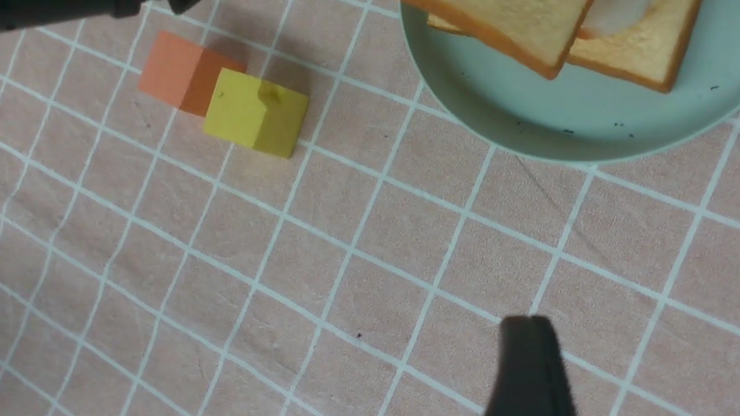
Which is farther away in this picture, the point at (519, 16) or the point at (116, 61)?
the point at (116, 61)
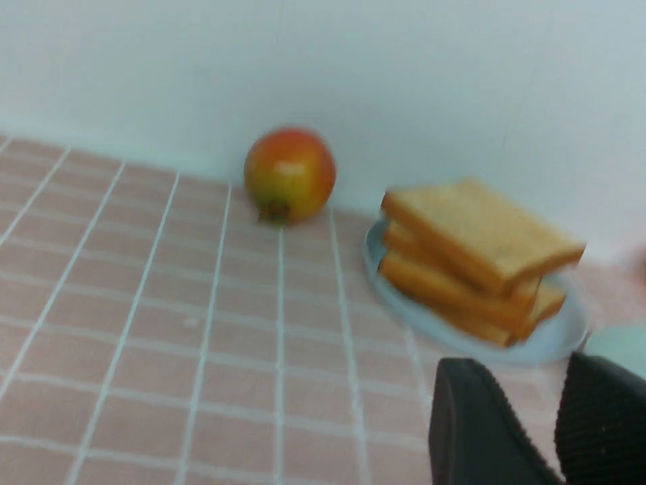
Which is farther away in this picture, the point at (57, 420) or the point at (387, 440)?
the point at (387, 440)
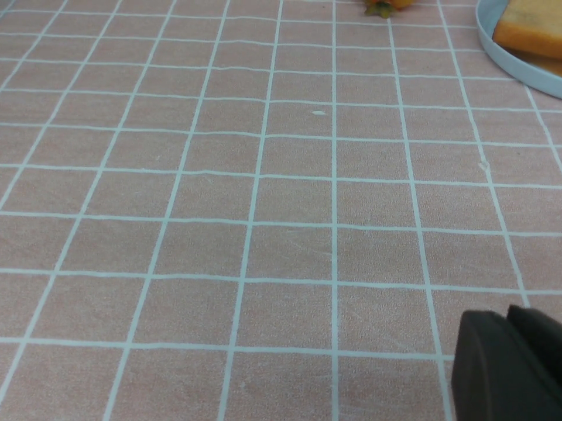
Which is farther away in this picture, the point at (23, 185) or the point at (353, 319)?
the point at (23, 185)
